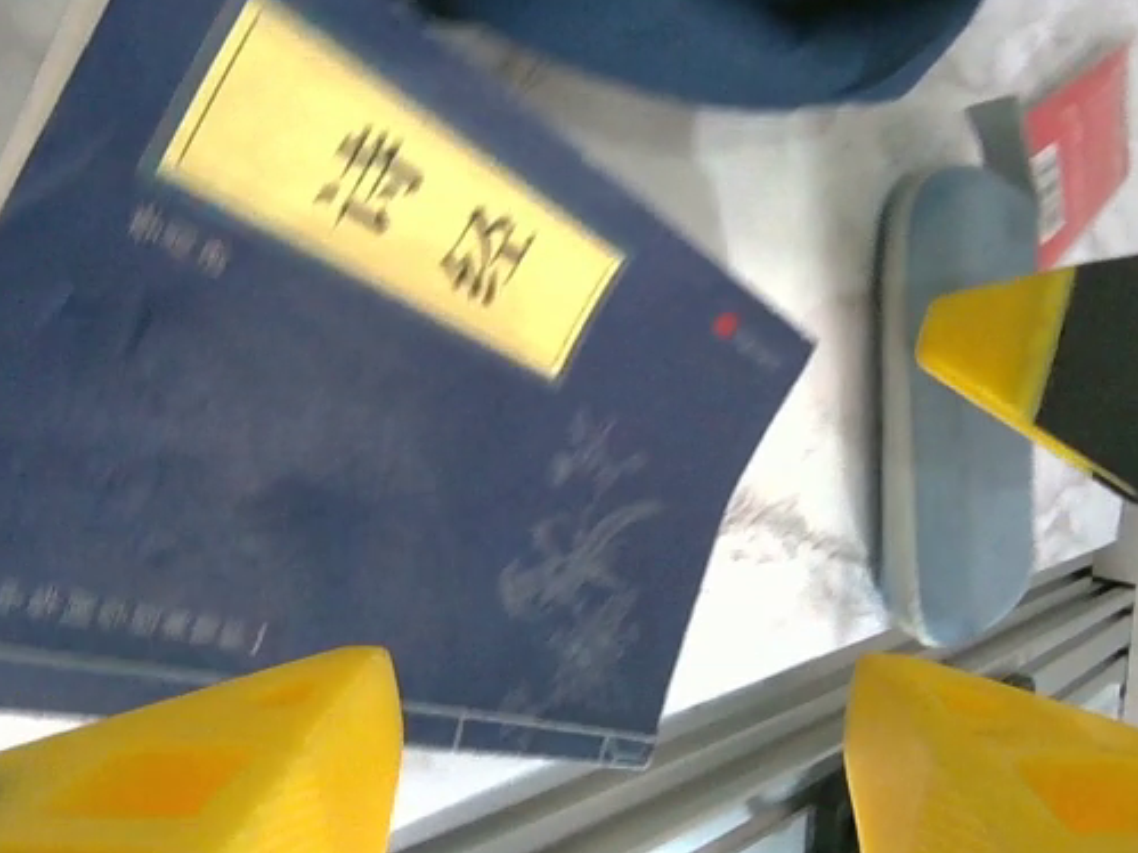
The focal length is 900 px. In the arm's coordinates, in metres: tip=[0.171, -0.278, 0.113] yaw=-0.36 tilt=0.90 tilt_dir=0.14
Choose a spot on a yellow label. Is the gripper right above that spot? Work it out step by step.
Yellow label: at (395, 188)
Spot straight below the gripper: (242, 539)
Gap right in the image ≈ 0.026 m
Gap up in the image ≈ 0.062 m
Image right, in the arm's axes = (cos(yaw), sin(yaw)) = (cos(-0.36), sin(-0.36)) = (0.936, -0.352)
Image up, in the arm's axes = (-sin(yaw), cos(yaw)) = (0.352, 0.936)
Move = gap right × image right + gap up × image up = 0.026 × (0.936, -0.352) + 0.062 × (0.352, 0.936) = (0.046, 0.049) m
Goal = tip + move = (0.171, -0.278) + (0.046, 0.049) = (0.217, -0.229) m
Distance to move = √(0.046² + 0.049²) = 0.067 m
Lined up (within 0.02 m)? 0.067 ≥ 0.02, so no
